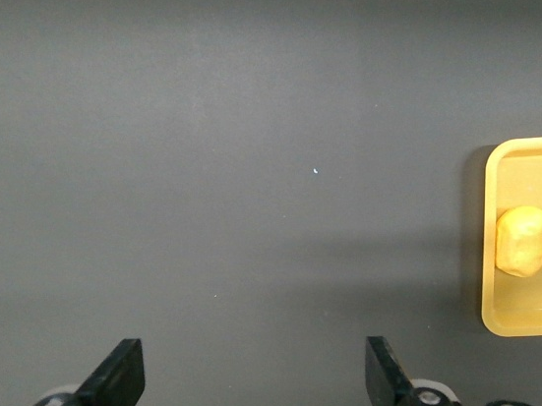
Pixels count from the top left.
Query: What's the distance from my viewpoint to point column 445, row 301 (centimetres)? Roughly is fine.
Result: That's 53cm.
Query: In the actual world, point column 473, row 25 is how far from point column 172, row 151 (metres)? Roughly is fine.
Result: Somewhere around 0.42m.
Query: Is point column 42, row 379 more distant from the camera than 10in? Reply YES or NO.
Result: YES
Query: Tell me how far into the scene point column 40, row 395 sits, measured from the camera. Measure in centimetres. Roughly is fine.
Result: Somewhere near 58cm.
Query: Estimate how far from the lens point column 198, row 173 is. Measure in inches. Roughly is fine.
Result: Somewhere near 21in.
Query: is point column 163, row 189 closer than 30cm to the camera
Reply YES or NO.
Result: NO
